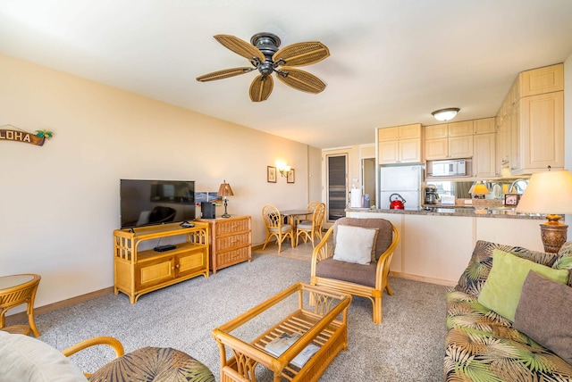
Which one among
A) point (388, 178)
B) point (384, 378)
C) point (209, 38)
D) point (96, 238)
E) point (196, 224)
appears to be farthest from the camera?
point (388, 178)

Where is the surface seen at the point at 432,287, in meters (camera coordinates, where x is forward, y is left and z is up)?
(2.95, -1.78, -1.18)

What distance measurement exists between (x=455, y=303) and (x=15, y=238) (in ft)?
12.5

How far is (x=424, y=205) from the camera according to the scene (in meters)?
4.99

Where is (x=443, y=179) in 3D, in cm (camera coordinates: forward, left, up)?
(488, -318, 22)

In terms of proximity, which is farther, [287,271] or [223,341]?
[287,271]

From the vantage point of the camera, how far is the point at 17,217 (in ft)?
7.57

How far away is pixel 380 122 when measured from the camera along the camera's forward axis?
15.0 feet

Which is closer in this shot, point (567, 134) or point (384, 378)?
point (384, 378)

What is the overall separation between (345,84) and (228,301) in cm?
283

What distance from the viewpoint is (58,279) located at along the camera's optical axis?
2529 mm

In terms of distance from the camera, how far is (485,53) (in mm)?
2230

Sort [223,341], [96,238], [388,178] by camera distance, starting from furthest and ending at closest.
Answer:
[388,178] → [96,238] → [223,341]

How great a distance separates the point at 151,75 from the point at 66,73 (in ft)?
2.95

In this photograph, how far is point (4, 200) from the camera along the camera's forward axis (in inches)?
88.4

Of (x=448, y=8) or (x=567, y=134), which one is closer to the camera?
(x=448, y=8)

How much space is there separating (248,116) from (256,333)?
325cm

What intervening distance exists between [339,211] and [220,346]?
6.18m

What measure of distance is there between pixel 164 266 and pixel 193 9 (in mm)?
2674

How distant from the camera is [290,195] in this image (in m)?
6.12

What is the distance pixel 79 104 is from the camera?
2.69 m

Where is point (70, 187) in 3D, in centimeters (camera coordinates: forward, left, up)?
(262, 234, 3)

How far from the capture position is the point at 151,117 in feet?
10.9
